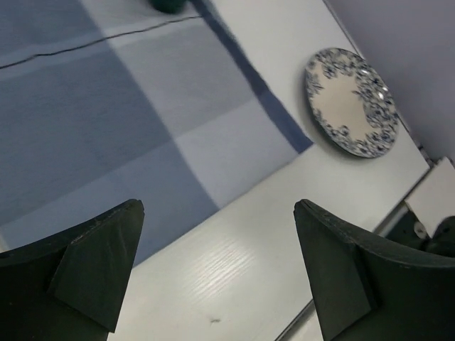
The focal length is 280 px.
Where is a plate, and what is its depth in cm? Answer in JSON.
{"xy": [350, 99], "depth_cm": 51.0}
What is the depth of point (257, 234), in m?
0.375
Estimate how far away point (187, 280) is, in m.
0.325
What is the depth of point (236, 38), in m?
0.446
